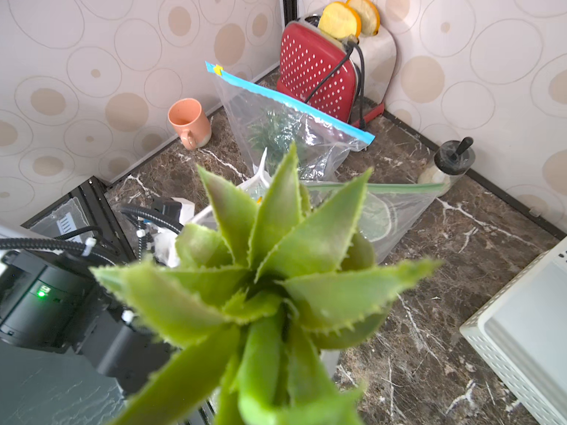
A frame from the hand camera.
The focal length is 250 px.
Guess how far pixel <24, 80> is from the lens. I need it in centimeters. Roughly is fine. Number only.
46
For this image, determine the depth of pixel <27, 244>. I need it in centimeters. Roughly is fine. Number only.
23
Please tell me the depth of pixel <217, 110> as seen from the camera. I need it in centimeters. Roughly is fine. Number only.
74
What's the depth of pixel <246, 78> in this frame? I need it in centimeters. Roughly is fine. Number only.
82
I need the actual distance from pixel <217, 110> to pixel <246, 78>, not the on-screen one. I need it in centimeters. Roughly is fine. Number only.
17
